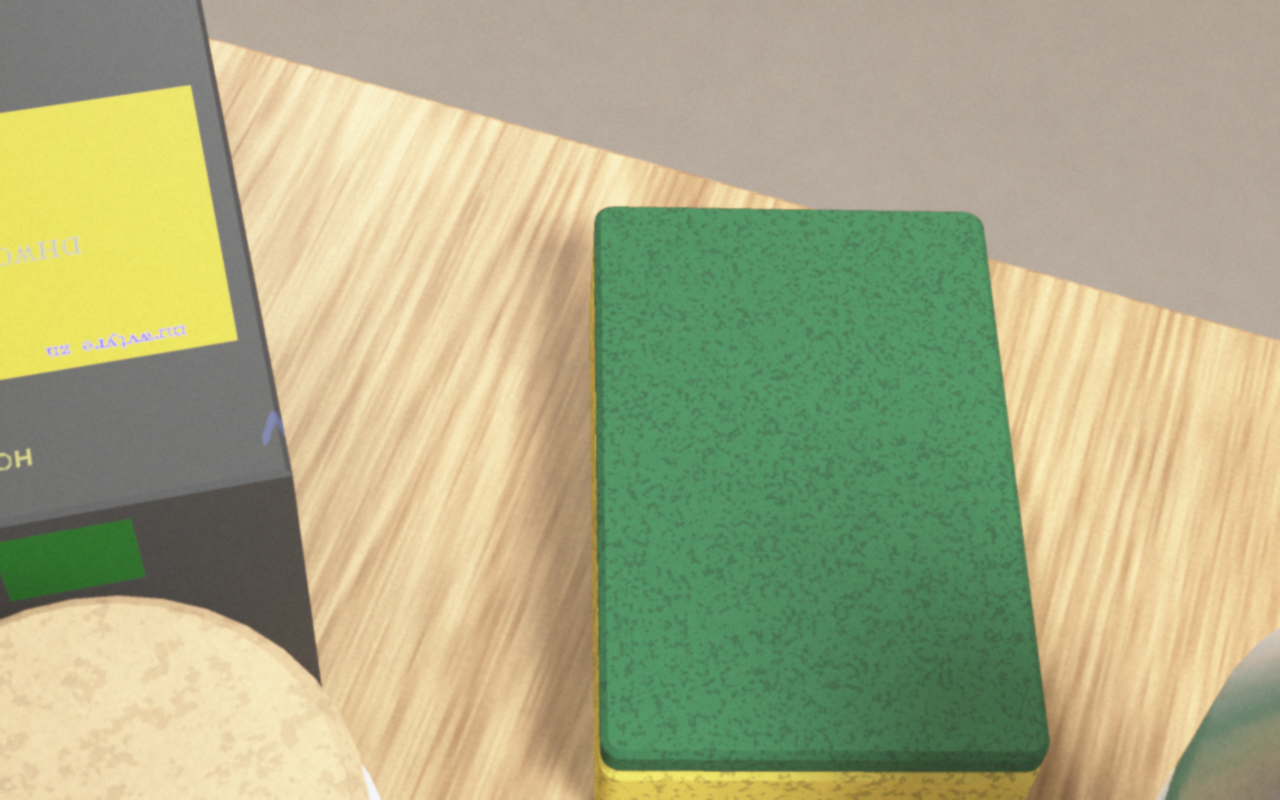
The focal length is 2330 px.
Operator: I need to know: is the sponge at (805,512) over 25 centimetres from the camera?
Robot: yes
Operator: In this image, which is closer: the point at (1052,557) or the point at (117,765)?
Robot: the point at (117,765)
Operator: Is the point at (719,677) nearer than 20 centimetres to the camera or not?
Robot: no
Operator: Give the 3D distance separating the sponge at (805,512) and the point at (247,173). Roughly is fine.
Robot: 13 centimetres
Operator: Compute the depth of the point at (247,173) in camera coordinates. Roughly is fine.
Robot: 41 centimetres
Operator: The point at (1185,719) — depth? Roughly is fine.
Robot: 36 centimetres
Operator: Would you say the point at (1018,610) sits under 61 centimetres away from the camera?
Robot: yes
